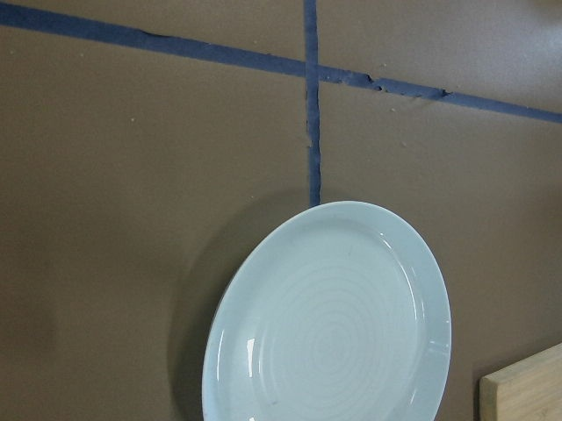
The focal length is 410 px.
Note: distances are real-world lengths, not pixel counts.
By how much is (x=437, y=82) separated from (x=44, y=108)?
273 mm

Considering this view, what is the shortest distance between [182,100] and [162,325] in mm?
117

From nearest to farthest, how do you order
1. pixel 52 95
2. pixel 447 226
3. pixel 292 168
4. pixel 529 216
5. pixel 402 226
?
pixel 52 95
pixel 292 168
pixel 402 226
pixel 447 226
pixel 529 216

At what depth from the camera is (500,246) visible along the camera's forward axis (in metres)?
0.365

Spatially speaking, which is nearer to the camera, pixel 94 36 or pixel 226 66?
pixel 94 36

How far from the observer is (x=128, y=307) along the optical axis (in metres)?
0.200

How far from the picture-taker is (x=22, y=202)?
0.178m

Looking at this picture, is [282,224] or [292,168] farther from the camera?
[292,168]

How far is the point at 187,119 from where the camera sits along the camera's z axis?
0.216 m

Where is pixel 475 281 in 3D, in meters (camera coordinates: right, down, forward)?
(0.164, 0.058, 0.345)

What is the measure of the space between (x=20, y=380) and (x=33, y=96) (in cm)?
12.5

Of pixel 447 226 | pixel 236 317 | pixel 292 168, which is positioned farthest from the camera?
pixel 447 226

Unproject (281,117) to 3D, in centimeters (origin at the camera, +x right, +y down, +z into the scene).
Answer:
(0.0, -5.7, 24.6)

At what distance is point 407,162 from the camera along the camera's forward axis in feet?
0.991

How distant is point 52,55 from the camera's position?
7.22 inches

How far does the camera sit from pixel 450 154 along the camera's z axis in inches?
12.91

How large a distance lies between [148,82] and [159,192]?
5.6 cm

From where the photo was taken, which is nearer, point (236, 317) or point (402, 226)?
point (236, 317)

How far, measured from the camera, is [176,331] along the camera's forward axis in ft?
0.697

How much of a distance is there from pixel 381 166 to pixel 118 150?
0.574 feet

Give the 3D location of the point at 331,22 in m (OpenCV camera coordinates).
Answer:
(0.033, -0.124, 0.266)

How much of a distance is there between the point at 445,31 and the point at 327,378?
279mm

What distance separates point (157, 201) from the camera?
20.8cm
